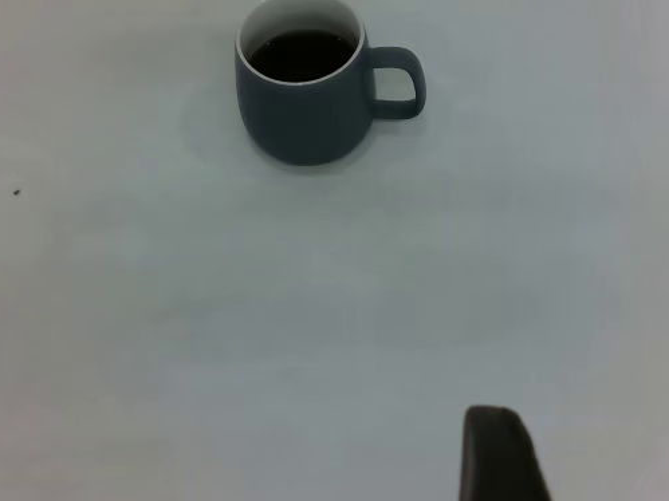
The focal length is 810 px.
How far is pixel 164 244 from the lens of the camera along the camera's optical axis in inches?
21.55

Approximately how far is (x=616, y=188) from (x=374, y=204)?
16.3 cm

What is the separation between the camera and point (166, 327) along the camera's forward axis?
0.517 m

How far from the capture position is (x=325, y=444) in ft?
1.566

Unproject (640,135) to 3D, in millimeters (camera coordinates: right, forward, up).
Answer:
(214, 578, 81)

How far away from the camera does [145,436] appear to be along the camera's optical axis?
0.483m

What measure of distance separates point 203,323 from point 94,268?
8.6 cm

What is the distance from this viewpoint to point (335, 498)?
0.462 metres

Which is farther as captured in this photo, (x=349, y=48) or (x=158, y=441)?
(x=349, y=48)

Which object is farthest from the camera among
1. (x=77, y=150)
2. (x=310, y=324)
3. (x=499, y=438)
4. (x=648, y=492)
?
(x=77, y=150)

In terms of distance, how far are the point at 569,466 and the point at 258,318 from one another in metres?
0.204

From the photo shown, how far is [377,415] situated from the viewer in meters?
0.484

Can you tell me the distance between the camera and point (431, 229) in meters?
0.546

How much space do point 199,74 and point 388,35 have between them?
0.488 ft

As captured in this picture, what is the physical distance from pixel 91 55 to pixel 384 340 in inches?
12.84

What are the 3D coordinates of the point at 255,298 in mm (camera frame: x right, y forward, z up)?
(-51, 525, -31)

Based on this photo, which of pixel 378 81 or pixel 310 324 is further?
pixel 378 81

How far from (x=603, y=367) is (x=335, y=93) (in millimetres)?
235

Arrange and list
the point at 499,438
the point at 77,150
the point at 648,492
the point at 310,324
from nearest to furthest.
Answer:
1. the point at 499,438
2. the point at 648,492
3. the point at 310,324
4. the point at 77,150

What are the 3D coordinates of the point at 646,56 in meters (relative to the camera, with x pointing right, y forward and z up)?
(0.232, 0.613, 0.144)

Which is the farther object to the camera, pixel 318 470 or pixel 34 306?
pixel 34 306

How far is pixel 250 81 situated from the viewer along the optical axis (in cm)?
51.5

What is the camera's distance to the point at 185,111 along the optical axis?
0.602 metres
